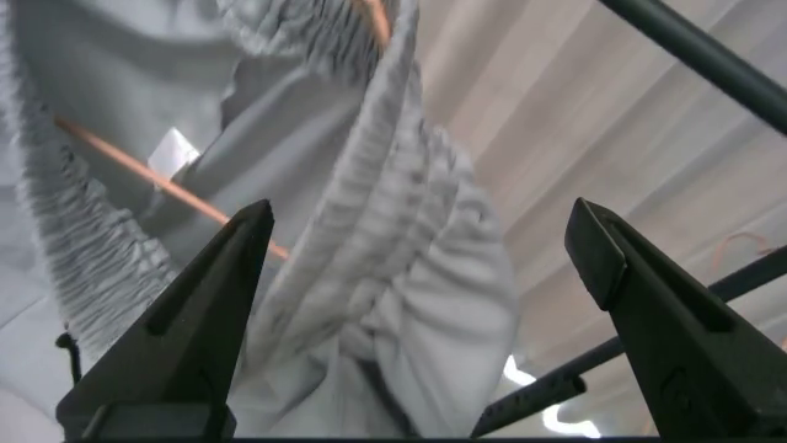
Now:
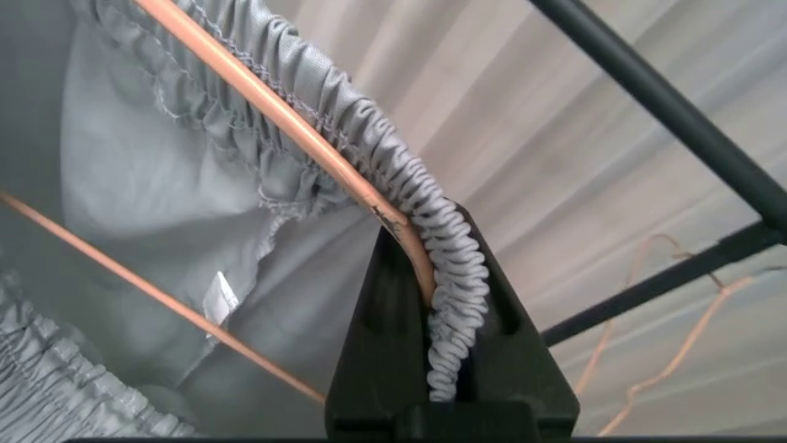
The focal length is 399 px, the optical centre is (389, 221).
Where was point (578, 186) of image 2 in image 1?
[640, 195]
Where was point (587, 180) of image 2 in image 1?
[649, 188]
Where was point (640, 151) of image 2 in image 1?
[706, 156]
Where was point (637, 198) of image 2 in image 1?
[707, 205]
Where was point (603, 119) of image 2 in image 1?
[663, 125]
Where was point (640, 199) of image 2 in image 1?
[710, 206]
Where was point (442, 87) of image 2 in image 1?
[492, 104]
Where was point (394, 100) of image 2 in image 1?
[445, 119]
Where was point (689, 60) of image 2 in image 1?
[757, 58]
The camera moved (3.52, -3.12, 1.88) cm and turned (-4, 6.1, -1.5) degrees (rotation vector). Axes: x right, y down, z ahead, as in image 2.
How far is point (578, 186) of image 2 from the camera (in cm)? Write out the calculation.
Same point in image 1: (640, 195)
Lens distortion: small
Without the rotation = (640, 195) rotated by (4, -6.1, 1.5) degrees = (586, 175)
Disparity in y = 175 − 186 = -11 px
Pixels from centre = 175 − 221 = -46 px
Depth = (focal length × move down − pixels from centre × move ahead) / disparity = (399 × (-3.12) − (-46) × 1.88) / (-11) = (-1244.88 − (-86.48)) / (-11) = -1158.4 / (-11) = 105.3 cm
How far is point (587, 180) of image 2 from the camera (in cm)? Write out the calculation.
Same point in image 1: (649, 188)
Lens distortion: small
Without the rotation = (649, 188) rotated by (4, -6.1, 1.5) degrees = (595, 169)
Disparity in y = 169 − 180 = -11 px
Pixels from centre = 169 − 221 = -52 px
Depth = (focal length × move down − pixels from centre × move ahead) / disparity = (399 × (-3.12) − (-52) × 1.88) / (-11) = (-1244.88 − (-97.76)) / (-11) = -1147.12 / (-11) = 104.3 cm
